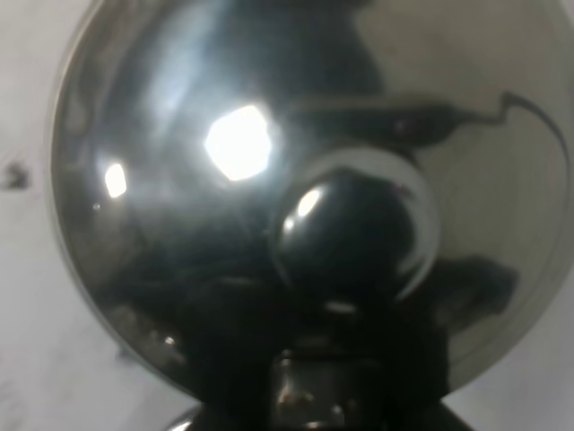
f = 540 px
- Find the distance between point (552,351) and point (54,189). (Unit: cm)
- ~24.3 cm
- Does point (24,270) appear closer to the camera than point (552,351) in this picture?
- Yes.
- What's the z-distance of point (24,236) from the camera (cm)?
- Roughly 20.7 cm from the viewpoint.
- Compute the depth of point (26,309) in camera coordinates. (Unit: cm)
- Point (26,309) sits about 21.1 cm away.
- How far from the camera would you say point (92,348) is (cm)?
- The camera is 22.0 cm from point (92,348).
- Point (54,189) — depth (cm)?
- Somewhere near 19.6 cm.
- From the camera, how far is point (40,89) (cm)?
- It's 20.2 cm away.
